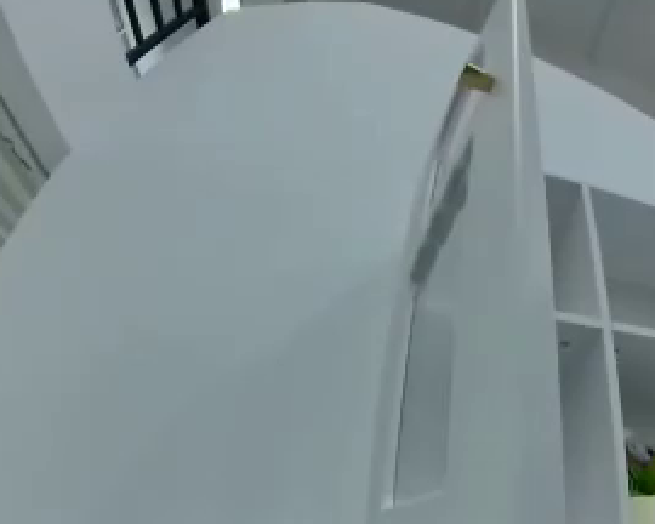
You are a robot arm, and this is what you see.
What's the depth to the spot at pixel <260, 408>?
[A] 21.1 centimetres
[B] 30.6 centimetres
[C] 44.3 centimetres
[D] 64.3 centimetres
[D]

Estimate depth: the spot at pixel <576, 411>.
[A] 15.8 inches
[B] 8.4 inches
[A]

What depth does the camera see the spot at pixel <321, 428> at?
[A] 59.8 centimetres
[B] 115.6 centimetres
[A]

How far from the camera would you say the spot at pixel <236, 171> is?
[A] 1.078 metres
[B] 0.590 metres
[A]

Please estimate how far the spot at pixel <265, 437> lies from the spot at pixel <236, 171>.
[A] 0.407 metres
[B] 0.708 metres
[B]

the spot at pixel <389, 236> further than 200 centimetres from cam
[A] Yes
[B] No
[B]

